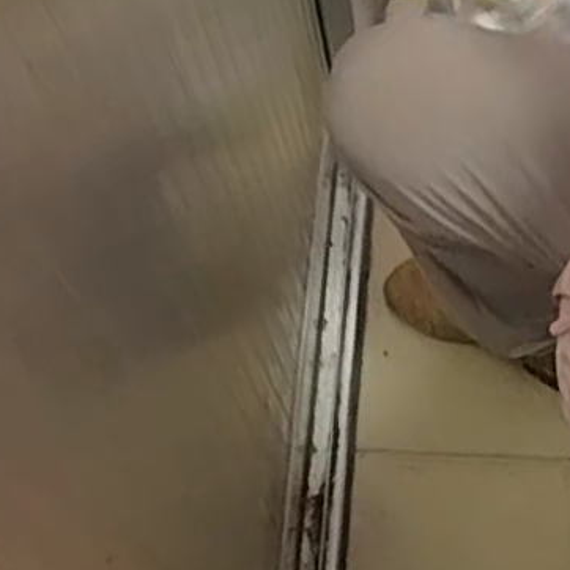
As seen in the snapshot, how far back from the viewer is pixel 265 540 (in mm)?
893

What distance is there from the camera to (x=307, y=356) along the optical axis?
978 millimetres

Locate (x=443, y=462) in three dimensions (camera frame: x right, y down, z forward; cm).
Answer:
(15.8, 17.8, 94.8)

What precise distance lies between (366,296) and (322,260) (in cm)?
6.2

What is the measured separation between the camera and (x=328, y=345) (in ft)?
3.256

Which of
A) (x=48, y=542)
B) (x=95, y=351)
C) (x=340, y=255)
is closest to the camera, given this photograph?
(x=48, y=542)

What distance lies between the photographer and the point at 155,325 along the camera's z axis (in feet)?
3.357

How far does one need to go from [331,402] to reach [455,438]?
132 millimetres

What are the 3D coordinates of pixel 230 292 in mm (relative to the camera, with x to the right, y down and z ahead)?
(-62, 9, 1118)

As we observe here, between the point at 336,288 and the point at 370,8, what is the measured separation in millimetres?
395

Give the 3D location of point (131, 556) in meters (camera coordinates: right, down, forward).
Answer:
(-0.135, 0.239, 0.845)

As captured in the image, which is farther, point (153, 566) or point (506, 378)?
point (506, 378)

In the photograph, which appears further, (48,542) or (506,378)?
(506,378)

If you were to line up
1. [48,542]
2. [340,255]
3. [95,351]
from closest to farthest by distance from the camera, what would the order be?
[48,542] < [95,351] < [340,255]

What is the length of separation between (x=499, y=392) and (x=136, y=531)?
38.9 cm

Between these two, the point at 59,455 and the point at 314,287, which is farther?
the point at 314,287

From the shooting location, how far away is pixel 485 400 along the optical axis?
3.185ft

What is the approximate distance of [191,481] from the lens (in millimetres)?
886

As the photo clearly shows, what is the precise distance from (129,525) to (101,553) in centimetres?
3.4

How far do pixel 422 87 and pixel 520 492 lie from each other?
1.603 feet

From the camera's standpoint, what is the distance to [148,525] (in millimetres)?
858

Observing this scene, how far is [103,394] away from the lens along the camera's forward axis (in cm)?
87.8

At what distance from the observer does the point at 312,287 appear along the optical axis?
102.2 cm
